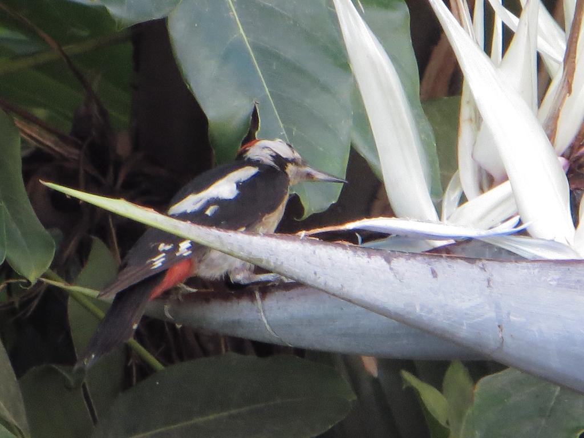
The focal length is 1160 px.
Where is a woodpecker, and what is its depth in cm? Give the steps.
Location: (209, 207)
Edges: (75, 365), (295, 150)
Size in the image = sqrt((295 - 75)**2 + (365 - 150)**2) = 308 px
Real size ~ 18.8 cm
Distance from the camera = focal length * real size / size in the image = 1160 * 18.8 / 308 = 70.8 cm
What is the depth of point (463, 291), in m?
0.43
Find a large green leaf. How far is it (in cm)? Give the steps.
Location: (87, 325)
Edges: (94, 238), (102, 413)
Size in the image = sqrt((102 - 94)**2 + (413 - 238)**2) = 175 px
Real size ~ 11.2 cm
Distance from the camera = focal length * real size / size in the image = 1160 * 11.2 / 175 = 74.2 cm
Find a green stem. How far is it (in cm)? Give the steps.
Location: (99, 315)
Edges: (48, 270), (163, 368)
Size in the image = sqrt((163 - 48)**2 + (368 - 270)**2) = 151 px
Real size ~ 9.0 cm
Distance from the camera = focal length * real size / size in the image = 1160 * 9.0 / 151 = 69.1 cm
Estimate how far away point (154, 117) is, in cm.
82.5
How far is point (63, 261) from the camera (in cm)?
78.6
